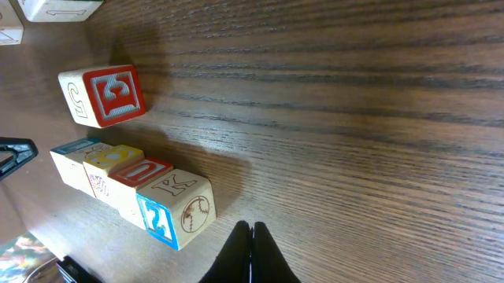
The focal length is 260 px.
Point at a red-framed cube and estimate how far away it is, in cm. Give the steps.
Location: (103, 96)
Edges: (67, 104), (138, 86)
Size in the image = sqrt((138 - 67)^2 + (104 - 86)^2) = 73 px
True size ≈ 4.1 cm
Depth = focal length * true size / size in the image = 260 * 4.1 / 73 = 14.6 cm
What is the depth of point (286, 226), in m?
0.126
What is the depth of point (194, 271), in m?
0.205
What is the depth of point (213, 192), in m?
0.149
